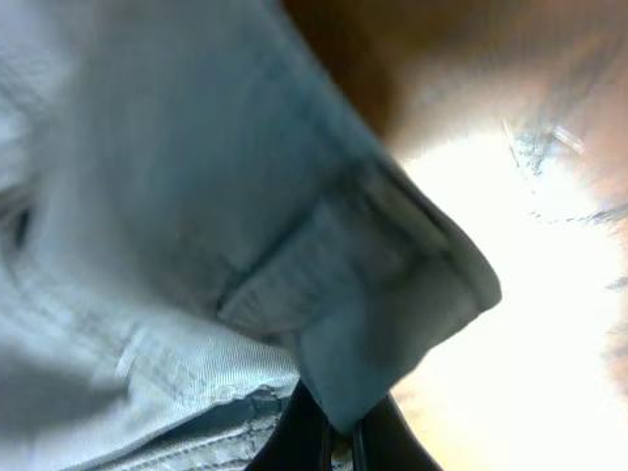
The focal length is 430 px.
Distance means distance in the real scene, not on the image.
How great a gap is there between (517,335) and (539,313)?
1.2cm

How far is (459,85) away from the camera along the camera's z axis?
110mm

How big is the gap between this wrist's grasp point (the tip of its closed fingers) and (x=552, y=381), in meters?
0.10

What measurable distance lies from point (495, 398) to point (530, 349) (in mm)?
28

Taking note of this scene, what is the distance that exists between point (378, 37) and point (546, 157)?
5.6 cm

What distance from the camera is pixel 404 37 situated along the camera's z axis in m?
0.11

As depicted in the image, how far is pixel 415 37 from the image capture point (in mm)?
107

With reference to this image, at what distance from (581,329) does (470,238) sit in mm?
53

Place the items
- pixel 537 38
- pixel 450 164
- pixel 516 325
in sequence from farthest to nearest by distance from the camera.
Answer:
pixel 516 325, pixel 450 164, pixel 537 38

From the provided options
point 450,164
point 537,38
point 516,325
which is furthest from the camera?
point 516,325

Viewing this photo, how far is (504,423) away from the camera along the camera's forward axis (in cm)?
16.5

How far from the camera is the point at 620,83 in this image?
0.10 m

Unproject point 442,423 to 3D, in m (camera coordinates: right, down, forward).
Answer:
(0.054, 0.078, 0.173)

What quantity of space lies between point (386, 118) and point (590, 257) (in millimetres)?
75

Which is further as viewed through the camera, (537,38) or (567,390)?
(567,390)

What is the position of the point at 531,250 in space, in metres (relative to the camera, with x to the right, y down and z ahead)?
(0.067, 0.005, 0.127)

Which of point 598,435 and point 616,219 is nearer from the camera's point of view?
point 616,219

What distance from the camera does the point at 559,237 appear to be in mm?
123

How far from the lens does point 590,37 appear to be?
0.319 feet

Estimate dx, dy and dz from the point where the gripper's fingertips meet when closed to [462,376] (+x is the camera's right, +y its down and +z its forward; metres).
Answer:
(0.051, 0.019, 0.063)

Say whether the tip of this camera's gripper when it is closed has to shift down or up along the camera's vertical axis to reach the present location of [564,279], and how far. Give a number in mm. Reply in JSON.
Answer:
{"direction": "up", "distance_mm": 21}

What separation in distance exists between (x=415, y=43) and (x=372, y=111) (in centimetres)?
2.1

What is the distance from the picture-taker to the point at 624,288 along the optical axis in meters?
0.13

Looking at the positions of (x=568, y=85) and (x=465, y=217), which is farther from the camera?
(x=465, y=217)

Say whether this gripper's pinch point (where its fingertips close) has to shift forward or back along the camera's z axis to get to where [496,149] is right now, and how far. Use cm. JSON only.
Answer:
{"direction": "forward", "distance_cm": 2.0}

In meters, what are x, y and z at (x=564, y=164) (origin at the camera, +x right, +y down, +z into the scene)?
(0.069, -0.020, 0.113)

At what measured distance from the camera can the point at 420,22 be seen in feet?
0.34
